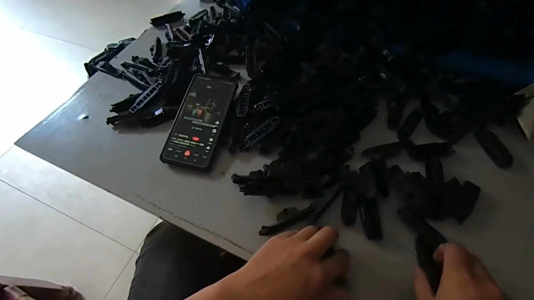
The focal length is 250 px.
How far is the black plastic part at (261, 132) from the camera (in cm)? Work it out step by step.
Edge pixels: (242, 147), (279, 118)
Physical size parallel to the image plane ~ 7.5 cm
Apparent size = sqrt((279 - 242)**2 + (147 - 118)**2) = 47 px
Depth = focal length * physical size / apparent size = 250 * 7.5 / 47 = 39.9 cm
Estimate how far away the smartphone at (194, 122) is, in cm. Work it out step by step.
Edge pixels: (214, 76), (182, 166)
Physical size parallel to the image plane ~ 15.5 cm
Apparent size = sqrt((214 - 182)**2 + (166 - 76)**2) = 96 px
Depth = focal length * physical size / apparent size = 250 * 15.5 / 96 = 40.4 cm
